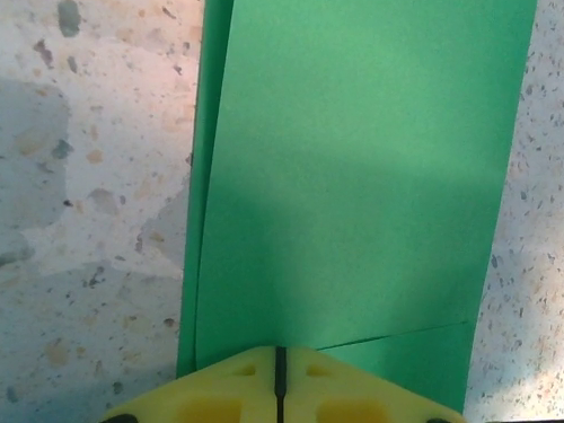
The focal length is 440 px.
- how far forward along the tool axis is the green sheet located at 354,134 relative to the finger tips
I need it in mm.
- 31 millimetres from the fingertips.
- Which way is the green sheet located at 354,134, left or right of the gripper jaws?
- It's right for the green sheet located at 354,134.
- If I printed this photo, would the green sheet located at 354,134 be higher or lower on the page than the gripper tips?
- In the photo, the green sheet located at 354,134 appears higher than the gripper tips.
